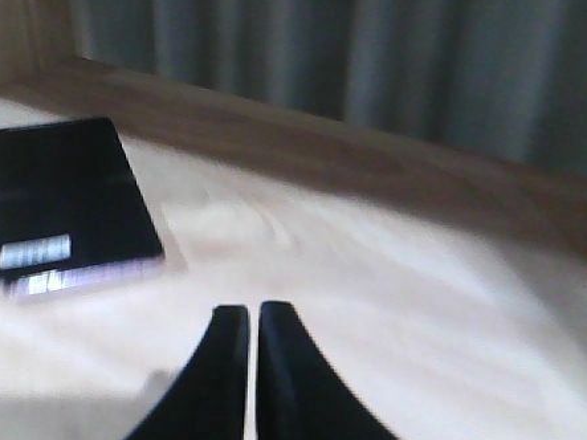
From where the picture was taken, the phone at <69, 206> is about 35.7 centimetres away.
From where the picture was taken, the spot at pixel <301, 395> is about 8.6 centimetres away.
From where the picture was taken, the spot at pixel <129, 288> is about 31.1 centimetres away.
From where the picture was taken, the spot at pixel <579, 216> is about 37.8 centimetres away.
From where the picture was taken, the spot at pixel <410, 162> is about 42.3 centimetres away.
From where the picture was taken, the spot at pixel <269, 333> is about 10.4 centimetres away.
